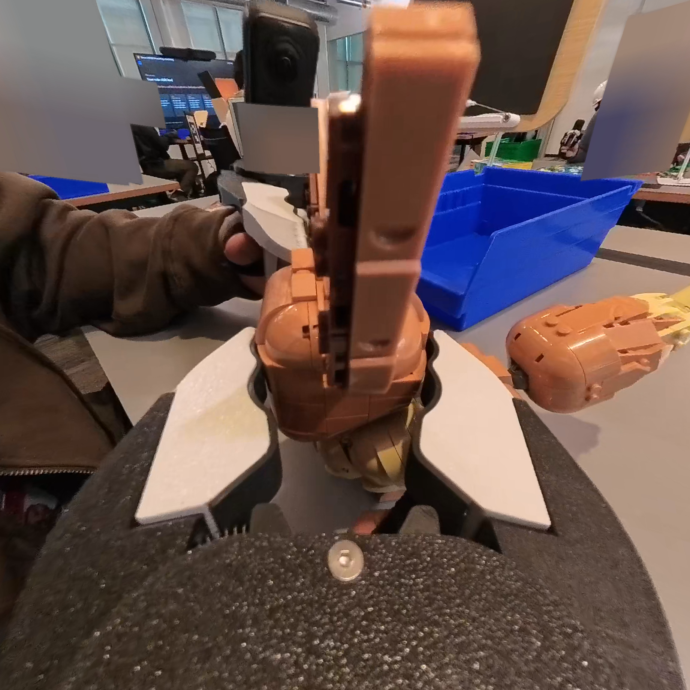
<question>Measure the straight-line distance from the blue bin at [524, 239] to point [391, 537]. Use centimeters. Roughly is fine. Say it as you would aloud.</question>
<answer>twenty-nine centimetres</answer>
<question>The blue bin at [524, 239] or point [265, 245], which one's closer?</question>
<answer>point [265, 245]</answer>
<question>Depth ordering question: point [64, 419] in front of point [104, 505] relative to the camera? Return a boolean.</question>
<answer>false</answer>
<question>What's the as-the-crow-flies distance from point [550, 152] to point [64, 419] in centimeters? Roughly is fine. Say it as you would aloud.</question>
<answer>three hundred seven centimetres</answer>
<question>What's nearer the camera in this picture, point [233, 285] or point [391, 537]?</question>
<answer>point [391, 537]</answer>
